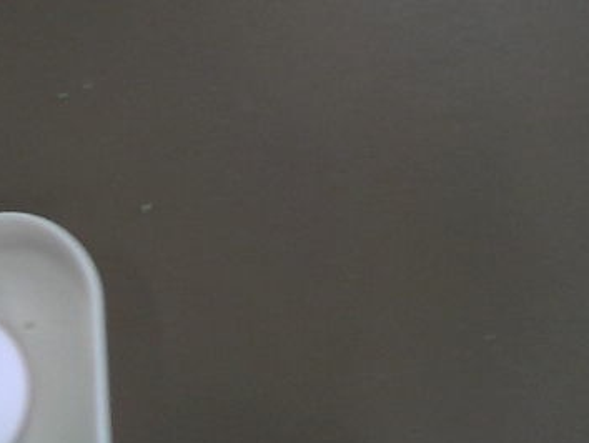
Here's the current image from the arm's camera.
The camera sees the point at 443,204 at a depth of 10.8 inches.
As far as I can tell, the point at 120,360 is 10.8 inches from the camera.
From where the picture was taken, the point at 568,385 is about 10.5 inches away.
